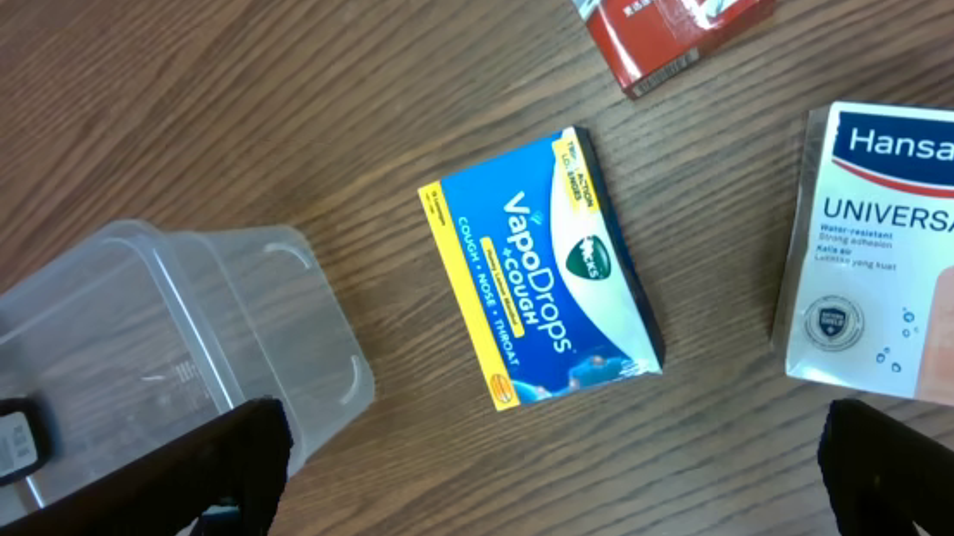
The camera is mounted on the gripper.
How deep is the container @ column 182, row 323 relative to the fingertips, in the gripper's pointing direction?
(A) 71 millimeters
(B) 47 millimeters
(C) 31 millimeters
(D) 108 millimeters
(D) 108 millimeters
Does the container @ column 182, row 323 lie on the left-hand or right-hand side of the gripper?
(A) right
(B) left
(B) left
